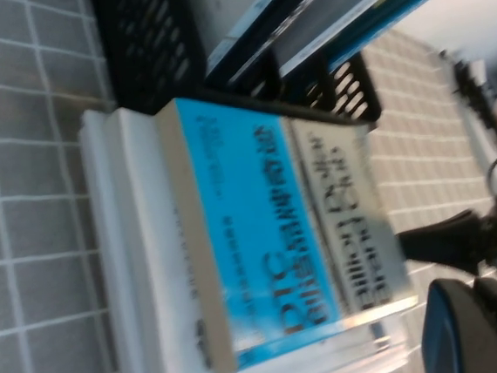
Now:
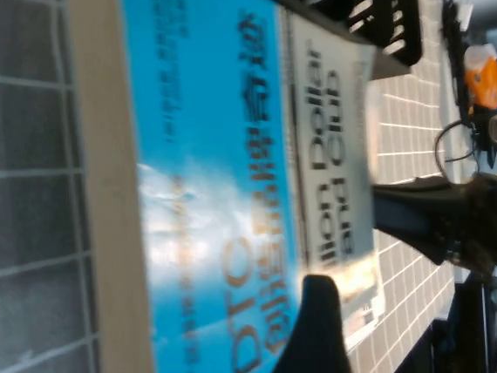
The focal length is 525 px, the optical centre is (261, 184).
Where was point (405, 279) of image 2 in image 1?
hidden
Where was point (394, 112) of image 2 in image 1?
[412, 171]
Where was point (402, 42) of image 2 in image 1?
[365, 104]
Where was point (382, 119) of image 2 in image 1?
[398, 179]
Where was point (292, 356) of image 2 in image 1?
on the gripper
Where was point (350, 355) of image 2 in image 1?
on the gripper
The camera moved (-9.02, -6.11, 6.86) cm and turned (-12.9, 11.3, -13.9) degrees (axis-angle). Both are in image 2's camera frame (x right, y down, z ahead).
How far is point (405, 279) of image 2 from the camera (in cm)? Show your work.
Same point in image 1: hidden, so can't triangulate
Depth ~ 69.0 cm
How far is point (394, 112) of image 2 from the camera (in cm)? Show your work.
Same point in image 1: (412, 171)
Lens distortion: small
With the camera's turn undone = (412, 171) rotated by (12.9, -11.3, 13.9) degrees = (320, 78)
Parallax in x = 320 - 394 = -74 px
Pixels from centre = 320 - 261 = 59 px
Depth = (focal length * move right - pixels from centre * move ahead) / parallax = (525 * (-9.02) - 59 * 6.86) / (-74) = (-4735.5 - 404.74) / (-74) = -5140.24 / (-74) = 69.5 cm
